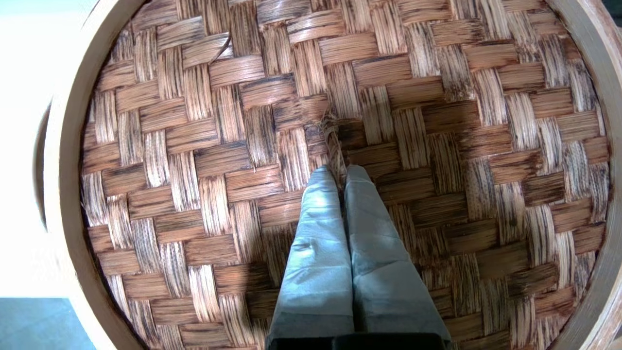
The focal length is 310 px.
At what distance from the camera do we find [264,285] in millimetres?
157

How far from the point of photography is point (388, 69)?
15.1cm

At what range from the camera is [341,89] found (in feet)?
0.50

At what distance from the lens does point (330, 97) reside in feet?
0.50

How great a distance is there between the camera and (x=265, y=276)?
157mm

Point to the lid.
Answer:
[194, 146]

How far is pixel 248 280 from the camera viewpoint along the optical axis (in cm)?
15.6

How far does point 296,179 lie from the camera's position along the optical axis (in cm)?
15.3
